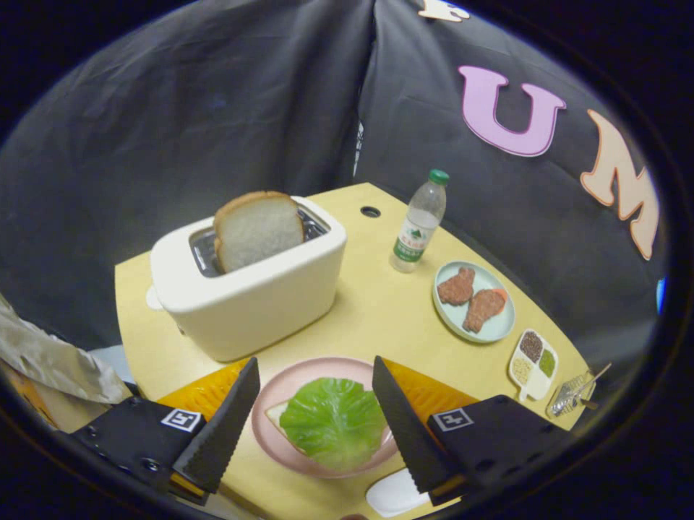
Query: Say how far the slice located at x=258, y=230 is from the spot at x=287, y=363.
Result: Looks like 0.219 m.
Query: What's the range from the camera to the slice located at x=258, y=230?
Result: I'd estimate 0.224 m.
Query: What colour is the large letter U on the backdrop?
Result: The letter U is light purple.
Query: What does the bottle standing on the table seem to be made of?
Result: Clear plastic
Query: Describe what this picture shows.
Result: A two-jawed gripper hovers over a plate with a green leaf on it, on a yellow table that also holds a toaster with bread, a bottle and a plate of meat-like pieces, with dark fabric behind.
